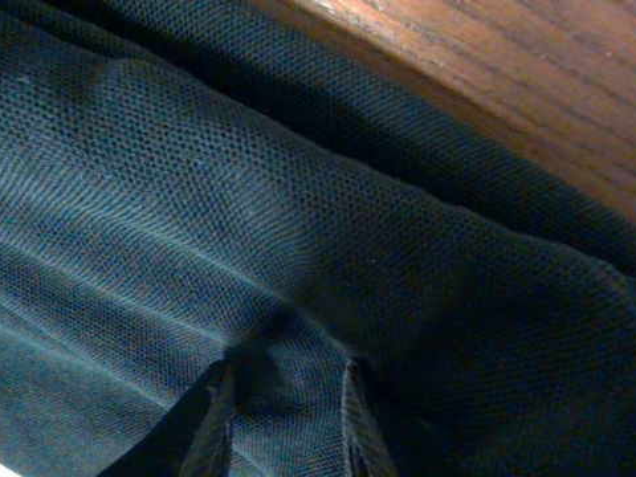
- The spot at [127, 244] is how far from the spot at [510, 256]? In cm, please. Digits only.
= 7.5
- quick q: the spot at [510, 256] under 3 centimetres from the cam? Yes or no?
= no
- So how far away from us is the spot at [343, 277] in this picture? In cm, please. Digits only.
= 8.1
